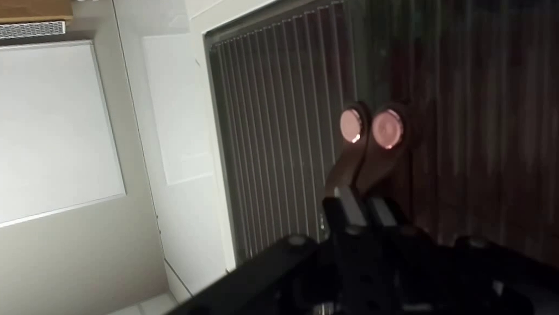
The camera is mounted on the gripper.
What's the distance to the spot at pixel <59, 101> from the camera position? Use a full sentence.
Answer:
The camera is separated from the spot at pixel <59, 101> by 200.2cm.
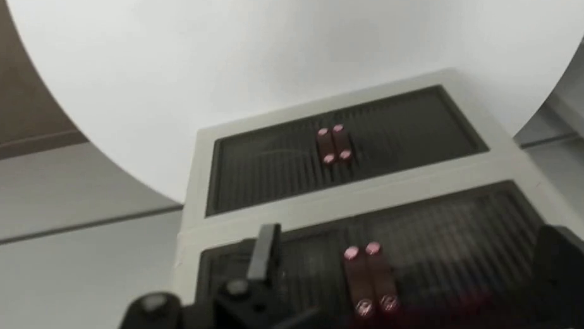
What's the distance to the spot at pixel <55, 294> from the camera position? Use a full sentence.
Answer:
The camera is separated from the spot at pixel <55, 294> by 103.1cm.
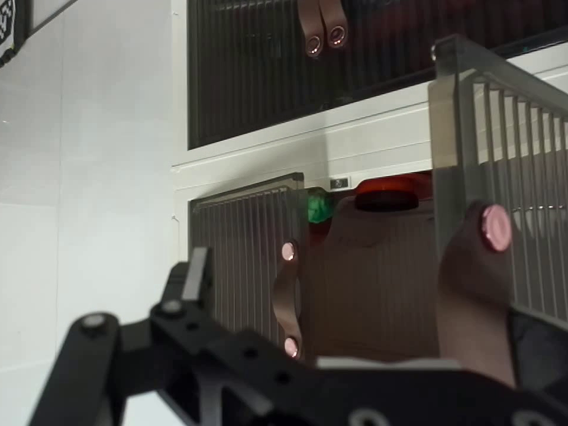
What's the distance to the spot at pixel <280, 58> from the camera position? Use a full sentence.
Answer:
The camera is separated from the spot at pixel <280, 58> by 41.6cm.
